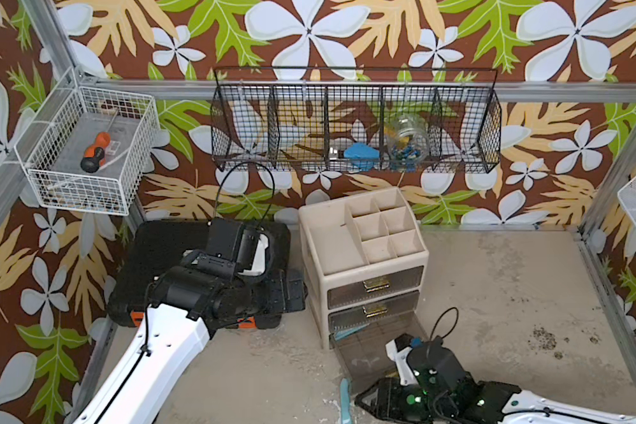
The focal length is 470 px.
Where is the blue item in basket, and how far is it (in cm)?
(361, 154), 96.9 cm
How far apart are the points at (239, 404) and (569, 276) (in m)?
0.836
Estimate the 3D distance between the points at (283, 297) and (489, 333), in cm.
54.6
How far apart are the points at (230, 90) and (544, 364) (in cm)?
86.4
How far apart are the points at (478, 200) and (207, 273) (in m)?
0.834
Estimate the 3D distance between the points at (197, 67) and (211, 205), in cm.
37.3
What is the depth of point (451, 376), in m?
0.654
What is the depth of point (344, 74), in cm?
94.5
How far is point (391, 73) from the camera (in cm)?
93.9
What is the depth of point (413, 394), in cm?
73.1
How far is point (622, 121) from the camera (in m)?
1.031
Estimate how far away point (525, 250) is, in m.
1.211
